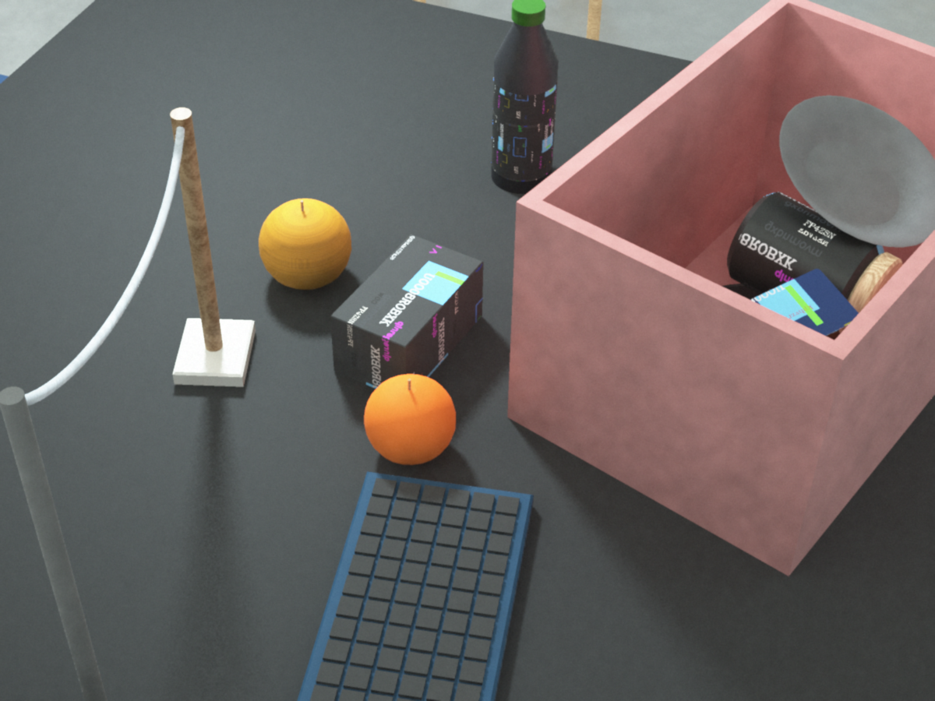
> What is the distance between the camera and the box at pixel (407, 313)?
122 centimeters.
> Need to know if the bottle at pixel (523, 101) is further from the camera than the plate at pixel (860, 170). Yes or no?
Yes.
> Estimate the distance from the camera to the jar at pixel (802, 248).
113 centimeters.
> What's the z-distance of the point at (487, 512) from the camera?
113 centimeters.
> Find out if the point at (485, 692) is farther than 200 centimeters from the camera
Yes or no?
No.
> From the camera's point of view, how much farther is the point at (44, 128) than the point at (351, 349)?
28 centimeters.
